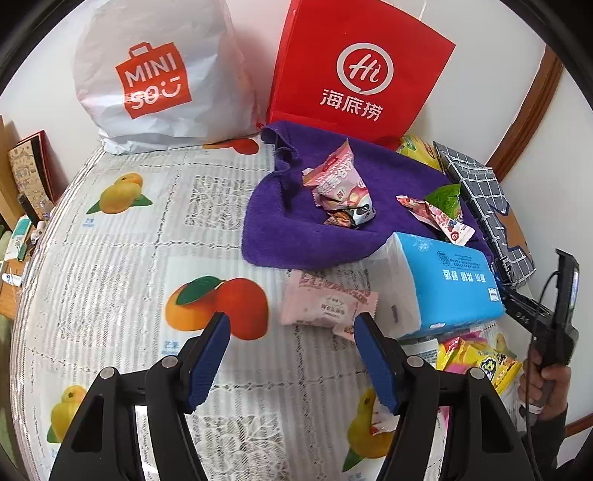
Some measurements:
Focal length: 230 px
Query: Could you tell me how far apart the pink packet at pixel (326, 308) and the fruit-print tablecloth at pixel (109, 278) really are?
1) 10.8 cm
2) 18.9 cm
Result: 2) 18.9 cm
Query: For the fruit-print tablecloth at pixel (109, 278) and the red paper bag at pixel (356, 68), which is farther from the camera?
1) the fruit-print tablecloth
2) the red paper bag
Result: 2) the red paper bag
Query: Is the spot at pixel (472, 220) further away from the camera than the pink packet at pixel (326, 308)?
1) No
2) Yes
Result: 2) Yes
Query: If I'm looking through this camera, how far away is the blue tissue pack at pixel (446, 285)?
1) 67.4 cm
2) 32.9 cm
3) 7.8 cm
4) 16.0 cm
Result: 4) 16.0 cm
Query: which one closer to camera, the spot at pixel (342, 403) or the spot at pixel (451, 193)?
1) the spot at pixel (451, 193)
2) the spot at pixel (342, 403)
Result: 2) the spot at pixel (342, 403)
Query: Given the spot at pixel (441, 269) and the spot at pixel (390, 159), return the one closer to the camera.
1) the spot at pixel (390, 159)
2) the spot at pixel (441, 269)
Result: 2) the spot at pixel (441, 269)
